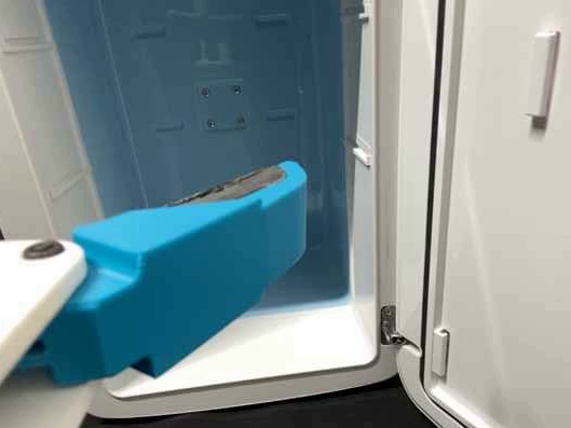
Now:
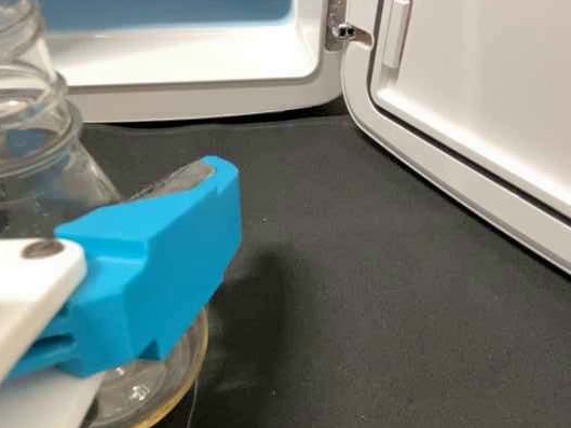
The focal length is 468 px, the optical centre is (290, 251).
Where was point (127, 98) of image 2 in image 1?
[224, 391]
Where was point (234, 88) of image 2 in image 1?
[309, 377]
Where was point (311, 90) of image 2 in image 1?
[373, 372]
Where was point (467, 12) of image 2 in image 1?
[495, 356]
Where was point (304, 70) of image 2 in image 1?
[366, 358]
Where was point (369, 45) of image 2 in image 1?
[418, 353]
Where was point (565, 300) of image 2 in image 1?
out of view
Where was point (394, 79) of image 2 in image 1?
[443, 383]
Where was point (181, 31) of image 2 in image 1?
[263, 317]
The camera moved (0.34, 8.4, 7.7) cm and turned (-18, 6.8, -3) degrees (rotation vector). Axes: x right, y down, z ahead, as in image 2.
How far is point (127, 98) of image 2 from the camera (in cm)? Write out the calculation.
Match in image 1: (224, 391)
Lens distortion: small
With the camera's turn undone = (224, 391) rotated by (18, -6.8, 3) degrees = (166, 236)
Disparity in y = 236 − 98 = 138 px
Pixels from centre = 236 − 251 = -15 px
Depth = (focal length × move down − pixels from centre × move ahead) ÷ disparity = (468 × 8.4 − (-15) × 7.7) ÷ 138 = (3931.2 − (-115.5)) ÷ 138 = 4046.7 ÷ 138 = 29.3 cm
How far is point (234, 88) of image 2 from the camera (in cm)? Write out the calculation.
Match in image 1: (309, 377)
Lens distortion: small
With the camera's turn undone = (309, 377) rotated by (18, -6.8, 3) degrees = (251, 226)
Disparity in y = 226 − 88 = 138 px
Pixels from centre = 226 − 251 = -25 px
Depth = (focal length × move down − pixels from centre × move ahead) ÷ disparity = (468 × 8.4 − (-25) × 7.7) ÷ 138 = (3931.2 − (-192.5)) ÷ 138 = 4123.7 ÷ 138 = 29.9 cm
